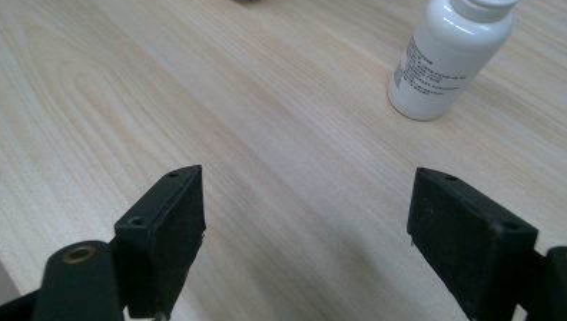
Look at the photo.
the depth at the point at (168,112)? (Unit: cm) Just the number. 15.2
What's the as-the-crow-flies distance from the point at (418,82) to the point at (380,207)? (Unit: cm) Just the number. 5.5
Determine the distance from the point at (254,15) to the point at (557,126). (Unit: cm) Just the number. 16.8
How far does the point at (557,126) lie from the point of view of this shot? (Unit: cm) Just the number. 15.5
